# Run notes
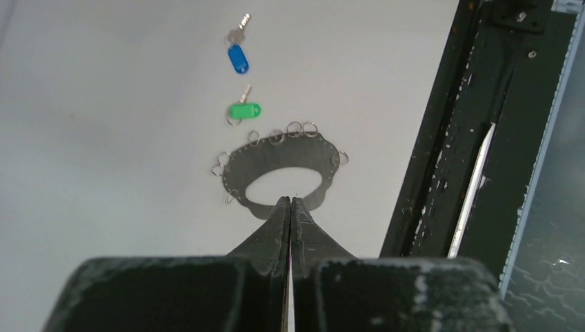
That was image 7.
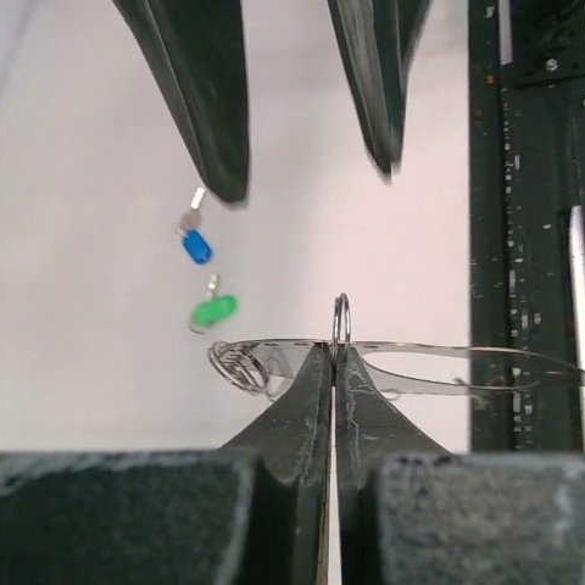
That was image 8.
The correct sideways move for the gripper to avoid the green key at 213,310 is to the right.
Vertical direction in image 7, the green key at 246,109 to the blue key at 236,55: up.
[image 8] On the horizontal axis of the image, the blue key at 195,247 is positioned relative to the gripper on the left.
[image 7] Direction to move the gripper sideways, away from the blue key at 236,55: right.
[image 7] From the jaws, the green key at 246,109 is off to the left as seen in the photo.
